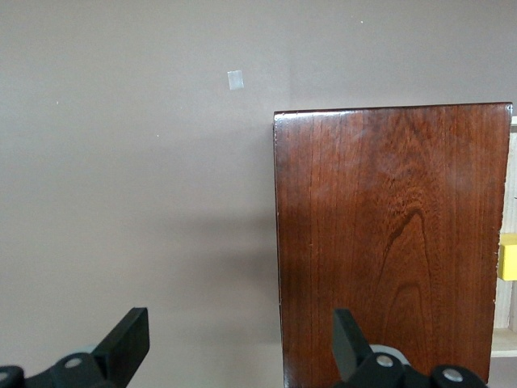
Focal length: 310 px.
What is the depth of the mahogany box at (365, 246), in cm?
35.6
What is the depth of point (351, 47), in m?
0.517
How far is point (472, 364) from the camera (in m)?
0.382
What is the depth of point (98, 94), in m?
0.536
